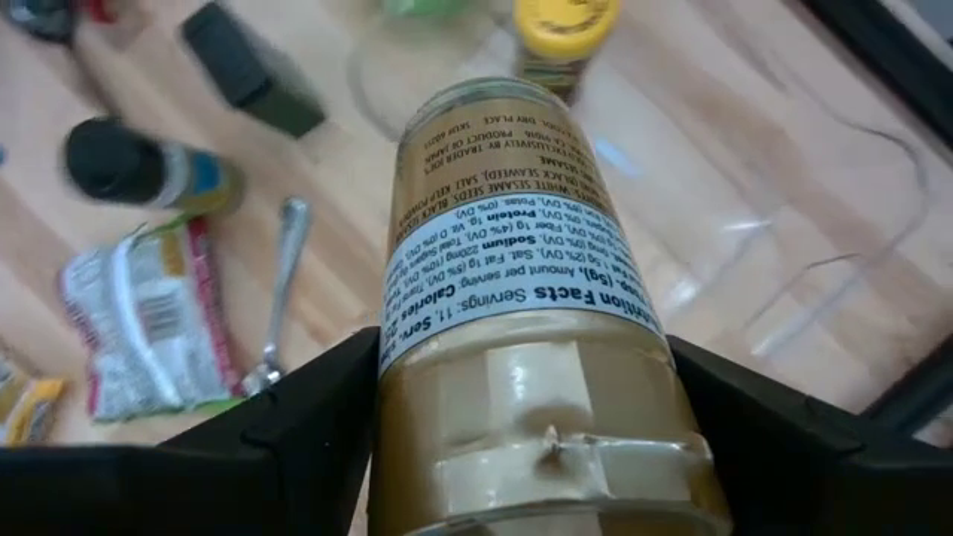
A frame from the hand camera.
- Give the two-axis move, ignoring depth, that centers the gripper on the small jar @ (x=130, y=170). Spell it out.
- Eight inches left, then one inch up
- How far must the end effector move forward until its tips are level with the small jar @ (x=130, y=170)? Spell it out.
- Six inches
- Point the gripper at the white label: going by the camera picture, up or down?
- Up
